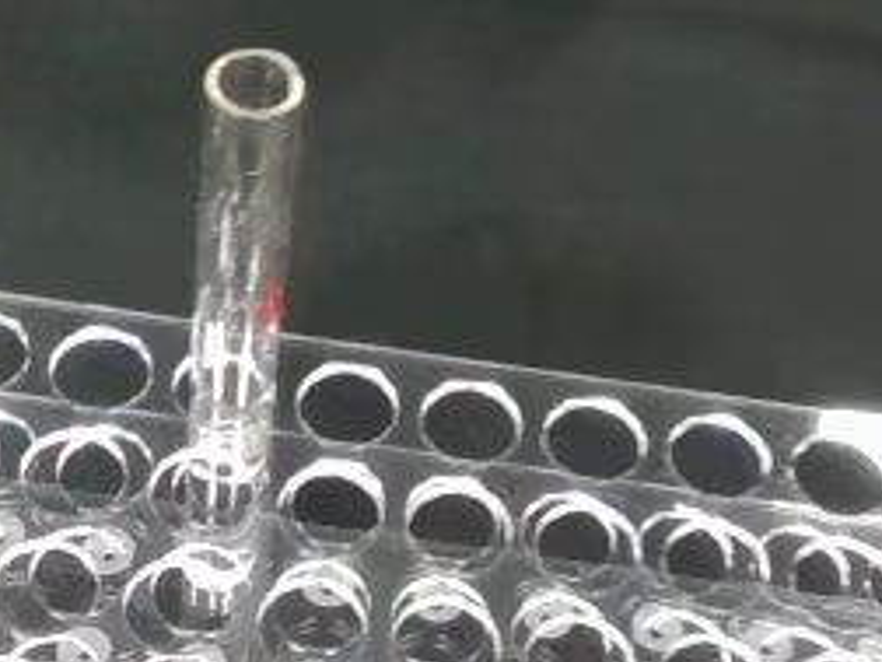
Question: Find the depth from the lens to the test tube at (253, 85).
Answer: 0.353 m.

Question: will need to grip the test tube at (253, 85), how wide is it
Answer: 0.016 m.

